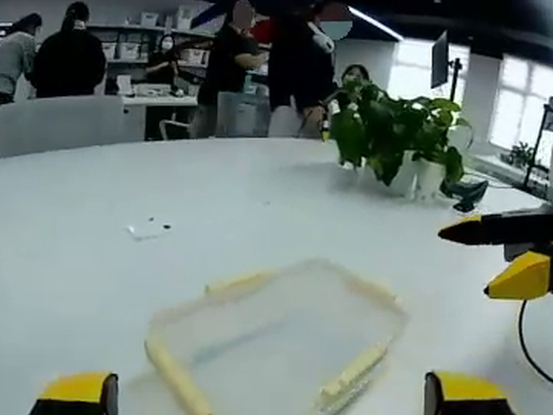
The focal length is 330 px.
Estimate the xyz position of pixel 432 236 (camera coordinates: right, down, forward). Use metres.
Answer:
(0.300, 0.053, 0.573)

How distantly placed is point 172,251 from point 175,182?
28.0cm

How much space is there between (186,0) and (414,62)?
164.25 inches

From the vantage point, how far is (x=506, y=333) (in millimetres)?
309

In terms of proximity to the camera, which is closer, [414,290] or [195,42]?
[414,290]

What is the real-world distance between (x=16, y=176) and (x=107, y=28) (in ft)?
14.773

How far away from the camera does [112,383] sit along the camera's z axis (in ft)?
0.301

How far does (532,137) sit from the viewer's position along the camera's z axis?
404.6 centimetres

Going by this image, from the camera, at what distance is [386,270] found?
1.398ft

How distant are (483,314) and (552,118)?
3.152 meters

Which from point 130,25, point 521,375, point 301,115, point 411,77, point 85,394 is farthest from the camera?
point 411,77

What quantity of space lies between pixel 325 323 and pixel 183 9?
5.615 m

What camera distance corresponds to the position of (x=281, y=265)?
399 mm

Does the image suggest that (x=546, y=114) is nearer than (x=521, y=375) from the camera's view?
No

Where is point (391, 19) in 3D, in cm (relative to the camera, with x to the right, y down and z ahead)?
(196.7, -334.1, 475.5)

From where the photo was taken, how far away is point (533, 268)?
6.00 inches

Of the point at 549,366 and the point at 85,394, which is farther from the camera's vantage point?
the point at 549,366

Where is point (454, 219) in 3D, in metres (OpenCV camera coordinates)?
(0.424, 0.025, 0.695)

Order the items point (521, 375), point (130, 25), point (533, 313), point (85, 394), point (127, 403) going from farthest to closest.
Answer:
point (130, 25) > point (533, 313) > point (521, 375) > point (127, 403) > point (85, 394)

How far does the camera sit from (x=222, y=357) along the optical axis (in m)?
0.246

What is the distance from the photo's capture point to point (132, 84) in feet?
13.687

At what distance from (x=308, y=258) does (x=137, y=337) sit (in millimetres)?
249

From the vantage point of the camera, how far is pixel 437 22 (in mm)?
4377
